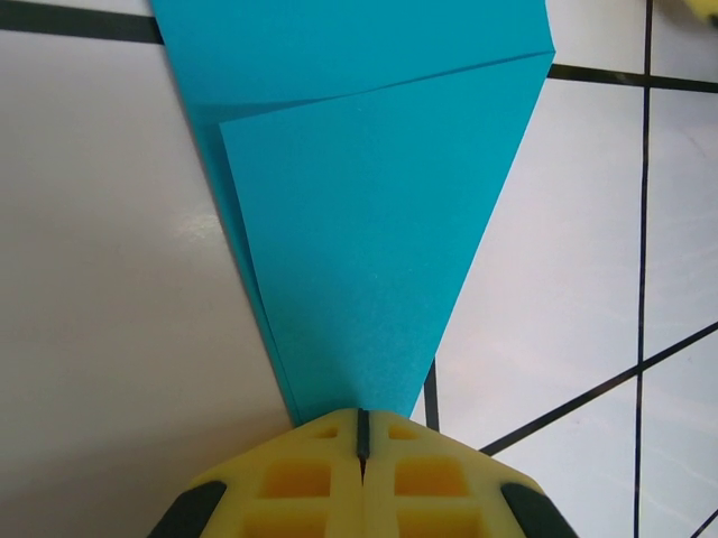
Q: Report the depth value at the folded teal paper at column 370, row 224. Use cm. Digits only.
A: 9
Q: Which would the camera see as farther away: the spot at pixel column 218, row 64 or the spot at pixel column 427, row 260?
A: spot at pixel column 427, row 260
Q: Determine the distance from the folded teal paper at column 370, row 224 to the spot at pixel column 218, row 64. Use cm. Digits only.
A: 4
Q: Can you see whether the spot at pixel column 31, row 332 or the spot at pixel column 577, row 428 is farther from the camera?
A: spot at pixel column 577, row 428
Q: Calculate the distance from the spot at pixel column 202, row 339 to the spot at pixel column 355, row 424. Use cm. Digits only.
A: 3
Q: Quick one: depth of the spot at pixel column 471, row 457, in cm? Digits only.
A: 7
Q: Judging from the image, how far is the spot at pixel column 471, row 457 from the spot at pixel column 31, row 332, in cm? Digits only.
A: 7
